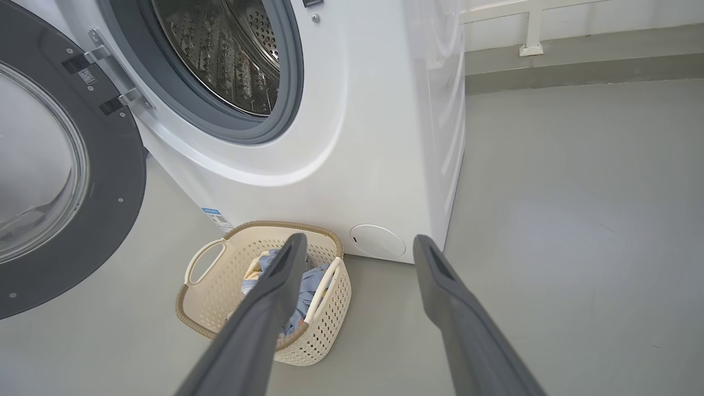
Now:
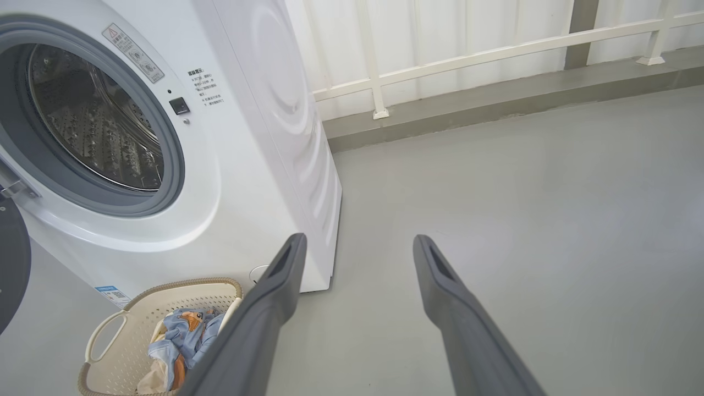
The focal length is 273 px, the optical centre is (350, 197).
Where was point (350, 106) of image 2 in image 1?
[486, 39]
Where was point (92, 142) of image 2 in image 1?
[208, 55]
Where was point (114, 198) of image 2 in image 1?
[223, 120]
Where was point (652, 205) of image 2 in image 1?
out of view
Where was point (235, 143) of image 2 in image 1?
[379, 56]
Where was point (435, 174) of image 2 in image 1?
[605, 143]
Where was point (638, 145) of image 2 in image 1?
out of view
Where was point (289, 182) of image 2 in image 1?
[431, 126]
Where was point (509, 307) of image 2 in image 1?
out of view
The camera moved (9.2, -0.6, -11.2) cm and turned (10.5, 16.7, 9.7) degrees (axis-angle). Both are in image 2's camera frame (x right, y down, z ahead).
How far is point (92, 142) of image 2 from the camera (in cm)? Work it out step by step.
In image 1: (208, 55)
Lens distortion: too large to triangulate
Estimated depth ≈ 51.6 cm
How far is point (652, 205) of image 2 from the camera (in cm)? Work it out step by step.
In image 1: out of view, so can't triangulate
Estimated depth ≈ 57.8 cm
